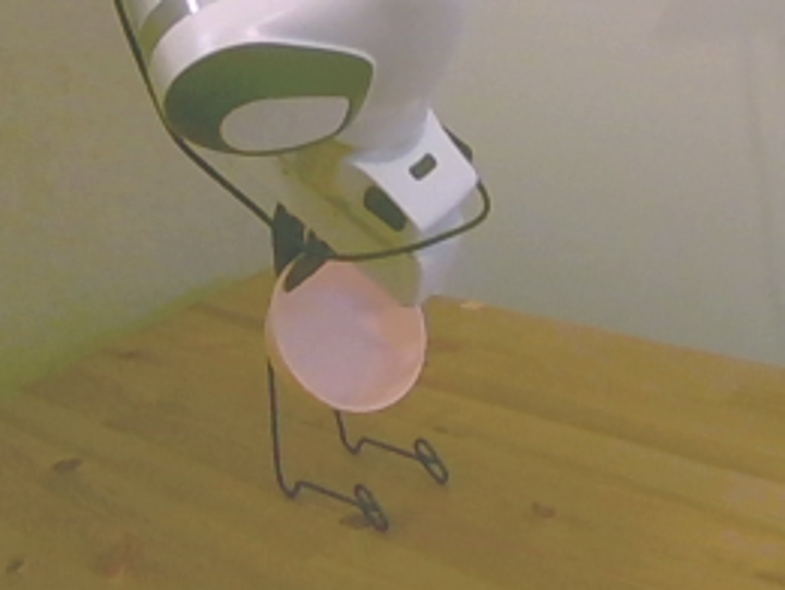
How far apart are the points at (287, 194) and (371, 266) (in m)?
0.08
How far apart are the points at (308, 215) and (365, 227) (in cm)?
5.1
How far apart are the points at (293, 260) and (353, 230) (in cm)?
9.9
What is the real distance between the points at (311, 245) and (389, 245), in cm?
8.7
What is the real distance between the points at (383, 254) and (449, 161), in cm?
7.9
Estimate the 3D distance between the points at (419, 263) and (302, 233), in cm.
12.5
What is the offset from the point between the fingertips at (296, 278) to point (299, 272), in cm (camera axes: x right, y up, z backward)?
0.6, 0.8, 3.0
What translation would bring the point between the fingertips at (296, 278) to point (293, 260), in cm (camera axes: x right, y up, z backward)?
0.2, 1.7, 3.1
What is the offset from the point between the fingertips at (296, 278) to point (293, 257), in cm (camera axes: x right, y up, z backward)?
0.3, 1.9, 3.6
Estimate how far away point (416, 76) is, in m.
0.65
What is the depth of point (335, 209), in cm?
76.7
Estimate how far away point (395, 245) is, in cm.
75.1
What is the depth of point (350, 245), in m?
0.78
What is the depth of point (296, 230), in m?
0.82
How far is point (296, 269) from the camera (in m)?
0.85
